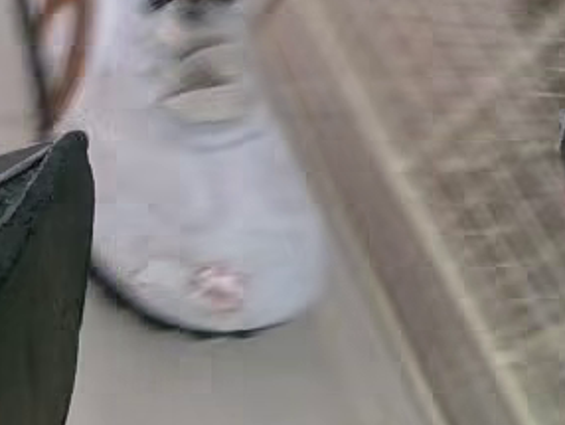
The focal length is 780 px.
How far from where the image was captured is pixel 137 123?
244 millimetres

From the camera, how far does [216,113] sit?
0.255 meters

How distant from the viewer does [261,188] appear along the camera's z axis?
0.862ft

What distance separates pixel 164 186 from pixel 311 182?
67mm

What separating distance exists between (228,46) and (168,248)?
0.069m

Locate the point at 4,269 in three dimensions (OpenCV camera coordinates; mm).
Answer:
(-24, 5, 67)

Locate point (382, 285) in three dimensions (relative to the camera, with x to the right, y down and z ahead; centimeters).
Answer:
(3.4, 2.5, 27.9)

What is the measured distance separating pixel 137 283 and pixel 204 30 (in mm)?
83

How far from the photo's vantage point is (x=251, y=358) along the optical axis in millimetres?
236

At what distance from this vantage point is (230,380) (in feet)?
0.751

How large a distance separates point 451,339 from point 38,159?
21.9 centimetres

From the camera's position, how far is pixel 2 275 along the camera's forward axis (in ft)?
0.219

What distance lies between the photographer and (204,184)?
0.251 m

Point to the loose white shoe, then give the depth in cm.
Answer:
(172, 137), 24.9 cm

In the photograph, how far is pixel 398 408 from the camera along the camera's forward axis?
10.02 inches
